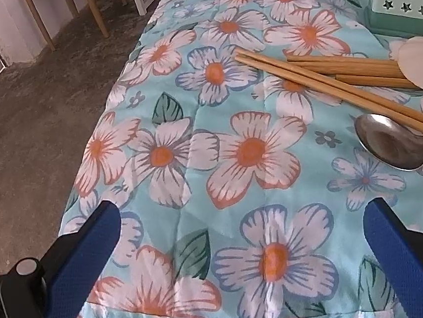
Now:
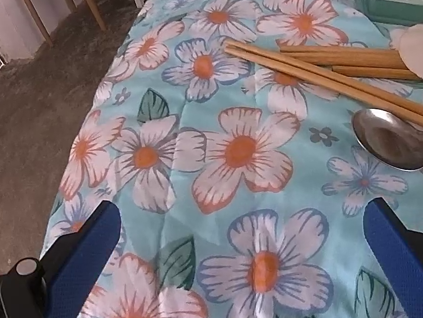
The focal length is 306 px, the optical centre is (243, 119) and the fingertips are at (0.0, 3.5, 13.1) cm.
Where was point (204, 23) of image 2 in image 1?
[214, 32]
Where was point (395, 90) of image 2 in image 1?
[394, 98]
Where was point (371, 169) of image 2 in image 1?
[371, 169]
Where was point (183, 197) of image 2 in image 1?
[198, 193]
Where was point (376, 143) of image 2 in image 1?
[377, 145]
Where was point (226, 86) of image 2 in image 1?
[236, 92]
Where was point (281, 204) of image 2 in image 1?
[289, 200]
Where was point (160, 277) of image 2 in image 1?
[176, 267]
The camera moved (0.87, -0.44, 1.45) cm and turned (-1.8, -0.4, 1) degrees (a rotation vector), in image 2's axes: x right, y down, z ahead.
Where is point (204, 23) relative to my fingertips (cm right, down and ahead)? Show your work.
Match in image 1: (214, 32)
Lens distortion: too large to triangulate
Depth: about 25.3 cm
Right of the camera: about -3.4 cm
Down from the camera: about -8.2 cm
Offset = (right, down, depth) - fingertips = (-3.4, -8.2, 25.3) - (0.0, 3.5, 13.1) = (-3.4, -11.7, 12.2) cm
Would closing now pinch that exact spot? no
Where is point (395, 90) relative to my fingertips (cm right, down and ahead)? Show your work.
Match in image 1: (394, 98)
Lens distortion: too large to triangulate
Depth: about 19.0 cm
Right of the camera: about 10.4 cm
Down from the camera: about -2.0 cm
Offset = (right, down, depth) - fingertips = (10.4, -2.0, 19.0) - (0.0, 3.5, 13.1) = (10.4, -5.5, 5.9) cm
Would closing now pinch that exact spot? no
